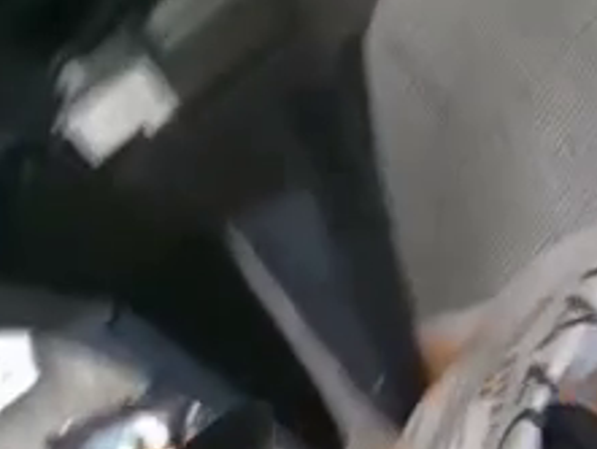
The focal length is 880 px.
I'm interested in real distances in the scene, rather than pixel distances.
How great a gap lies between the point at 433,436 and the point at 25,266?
0.07m

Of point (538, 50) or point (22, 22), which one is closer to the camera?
point (22, 22)

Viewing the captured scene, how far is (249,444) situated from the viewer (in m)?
0.09

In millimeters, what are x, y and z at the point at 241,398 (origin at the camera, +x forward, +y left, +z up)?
(156, 10, -31)

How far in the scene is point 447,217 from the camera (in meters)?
0.17

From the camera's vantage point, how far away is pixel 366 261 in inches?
5.56

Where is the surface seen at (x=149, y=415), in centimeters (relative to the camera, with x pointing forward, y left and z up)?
(21.2, 3.6, -4.7)

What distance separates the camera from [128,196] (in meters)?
0.16

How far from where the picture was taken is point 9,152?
146mm

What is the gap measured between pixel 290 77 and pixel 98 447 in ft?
0.46

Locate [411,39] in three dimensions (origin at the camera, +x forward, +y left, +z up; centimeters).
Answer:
(18.3, -2.3, 3.7)

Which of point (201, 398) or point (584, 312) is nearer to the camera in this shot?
point (584, 312)

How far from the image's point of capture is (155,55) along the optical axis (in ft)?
0.41

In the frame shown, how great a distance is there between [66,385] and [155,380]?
10.5 cm

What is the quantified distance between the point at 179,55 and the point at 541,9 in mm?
72

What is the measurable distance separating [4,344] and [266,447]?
19.9 centimetres

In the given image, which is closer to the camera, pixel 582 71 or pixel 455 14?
pixel 582 71

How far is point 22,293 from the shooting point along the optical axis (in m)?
0.14

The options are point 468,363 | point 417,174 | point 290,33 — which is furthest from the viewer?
point 417,174

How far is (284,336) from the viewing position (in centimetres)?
16.8

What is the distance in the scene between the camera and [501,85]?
0.535ft

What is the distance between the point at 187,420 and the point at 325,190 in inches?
3.60

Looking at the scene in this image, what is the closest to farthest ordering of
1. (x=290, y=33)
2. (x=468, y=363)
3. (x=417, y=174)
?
1. (x=290, y=33)
2. (x=468, y=363)
3. (x=417, y=174)
